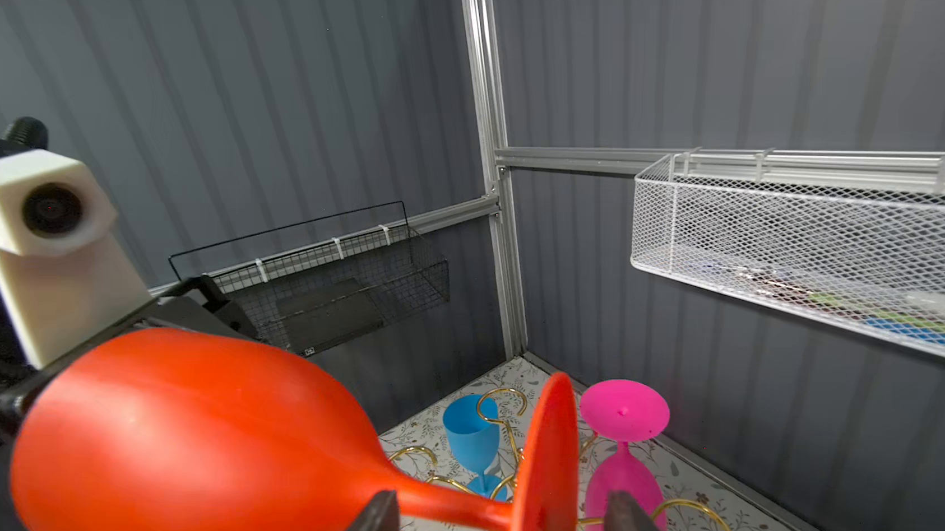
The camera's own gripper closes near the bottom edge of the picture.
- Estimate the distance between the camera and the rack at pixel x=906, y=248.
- Roughly 29.8 cm.
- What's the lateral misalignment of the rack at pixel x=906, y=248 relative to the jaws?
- Close to 32.3 cm to the right.
